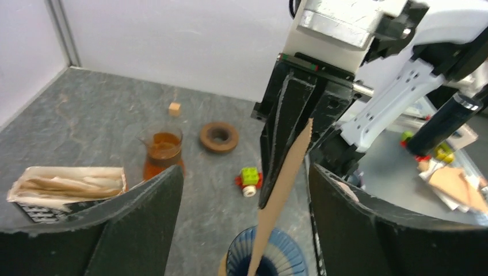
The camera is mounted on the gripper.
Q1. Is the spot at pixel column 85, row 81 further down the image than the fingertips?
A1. no

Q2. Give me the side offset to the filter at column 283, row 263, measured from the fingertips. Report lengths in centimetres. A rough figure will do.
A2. right: 5

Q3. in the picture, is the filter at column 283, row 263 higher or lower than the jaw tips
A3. lower

